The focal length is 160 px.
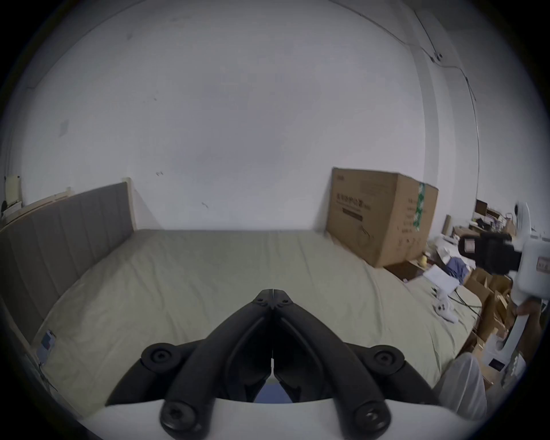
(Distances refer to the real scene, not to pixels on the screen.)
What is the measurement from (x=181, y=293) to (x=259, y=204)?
792 mm

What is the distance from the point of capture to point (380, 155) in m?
1.232

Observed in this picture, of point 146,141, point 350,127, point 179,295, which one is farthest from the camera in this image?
point 350,127

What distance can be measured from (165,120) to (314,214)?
1.308 m

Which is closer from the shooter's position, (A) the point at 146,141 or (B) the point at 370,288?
(B) the point at 370,288

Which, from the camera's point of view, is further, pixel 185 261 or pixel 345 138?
pixel 345 138

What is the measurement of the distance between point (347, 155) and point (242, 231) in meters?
1.009

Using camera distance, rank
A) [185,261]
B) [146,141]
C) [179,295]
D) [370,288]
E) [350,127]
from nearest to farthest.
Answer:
1. [179,295]
2. [370,288]
3. [185,261]
4. [146,141]
5. [350,127]

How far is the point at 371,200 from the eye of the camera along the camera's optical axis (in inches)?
31.55

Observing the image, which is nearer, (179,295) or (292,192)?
(179,295)

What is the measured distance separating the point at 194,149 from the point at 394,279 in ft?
4.526

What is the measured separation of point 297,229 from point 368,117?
1.180m

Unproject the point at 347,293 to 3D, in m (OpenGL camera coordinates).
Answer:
(0.282, -0.284, -0.554)

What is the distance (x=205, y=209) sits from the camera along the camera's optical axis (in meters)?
1.057

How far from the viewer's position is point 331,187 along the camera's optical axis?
121.6 cm

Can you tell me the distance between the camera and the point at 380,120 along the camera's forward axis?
1.117m

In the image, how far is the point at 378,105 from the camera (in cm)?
106.7

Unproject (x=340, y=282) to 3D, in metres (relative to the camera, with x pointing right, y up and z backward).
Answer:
(0.276, -0.262, -0.628)

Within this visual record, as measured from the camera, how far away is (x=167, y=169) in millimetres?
912

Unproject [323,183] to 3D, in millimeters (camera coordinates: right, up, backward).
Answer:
(369, 284, -1200)

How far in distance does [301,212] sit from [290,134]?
0.581 metres

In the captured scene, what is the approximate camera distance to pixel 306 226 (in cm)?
127.4

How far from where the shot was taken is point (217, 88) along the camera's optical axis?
814mm
